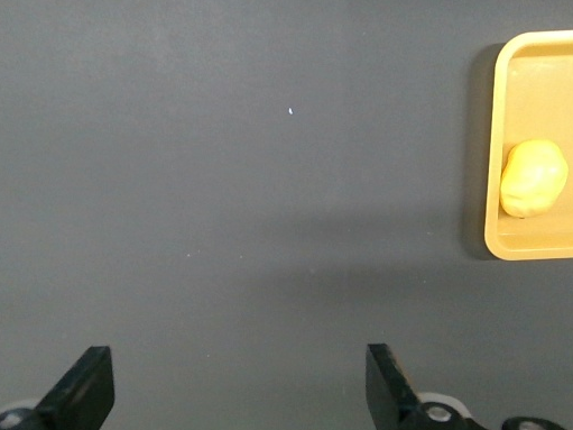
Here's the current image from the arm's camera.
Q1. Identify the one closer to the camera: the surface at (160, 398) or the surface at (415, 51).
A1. the surface at (415, 51)

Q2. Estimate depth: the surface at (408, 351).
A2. 23.5 inches

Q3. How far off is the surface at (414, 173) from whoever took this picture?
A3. 21.3 inches

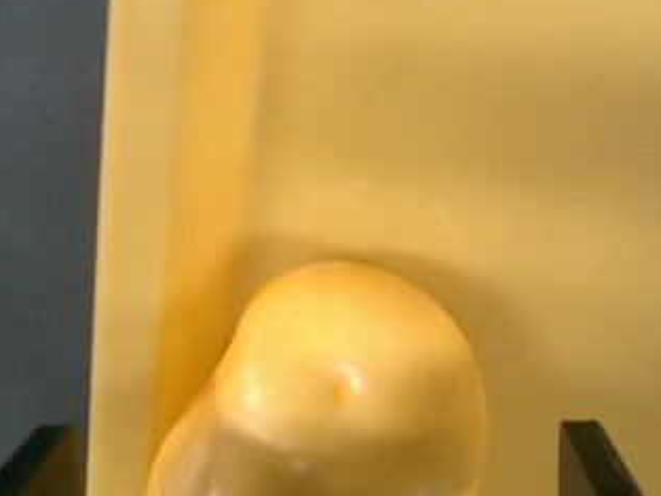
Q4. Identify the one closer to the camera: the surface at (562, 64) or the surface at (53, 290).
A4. the surface at (562, 64)

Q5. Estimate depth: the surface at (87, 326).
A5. 8.4 inches

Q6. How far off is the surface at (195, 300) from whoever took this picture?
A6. 7.3 inches

